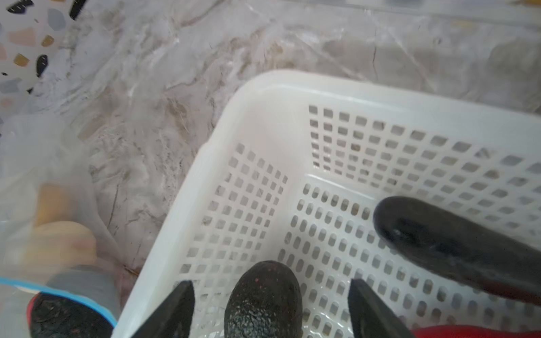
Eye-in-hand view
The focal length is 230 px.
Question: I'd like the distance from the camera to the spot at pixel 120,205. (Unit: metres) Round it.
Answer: 0.30

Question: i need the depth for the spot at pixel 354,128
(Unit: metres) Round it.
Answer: 0.15

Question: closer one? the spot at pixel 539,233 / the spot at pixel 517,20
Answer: spot at pixel 539,233

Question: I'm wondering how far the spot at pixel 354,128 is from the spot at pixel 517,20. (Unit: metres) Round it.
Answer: 0.22

